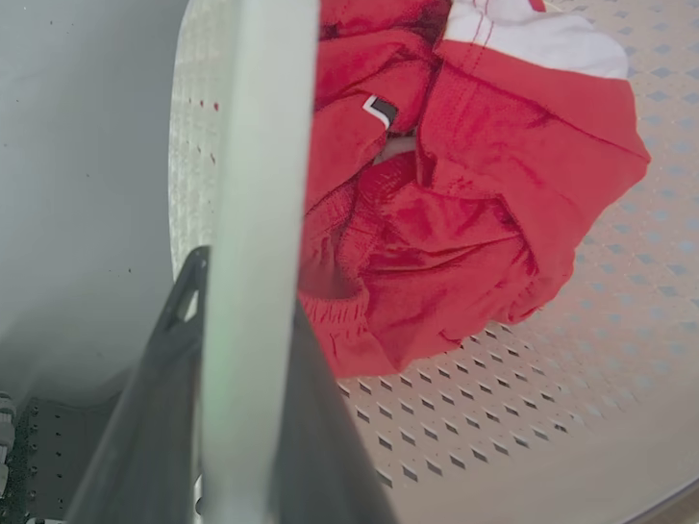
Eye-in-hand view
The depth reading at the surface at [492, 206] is 24.4 cm.
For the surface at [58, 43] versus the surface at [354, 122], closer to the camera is the surface at [354, 122].
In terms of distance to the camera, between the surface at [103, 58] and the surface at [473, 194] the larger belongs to the surface at [103, 58].
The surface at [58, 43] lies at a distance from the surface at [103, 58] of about 3.7 cm.
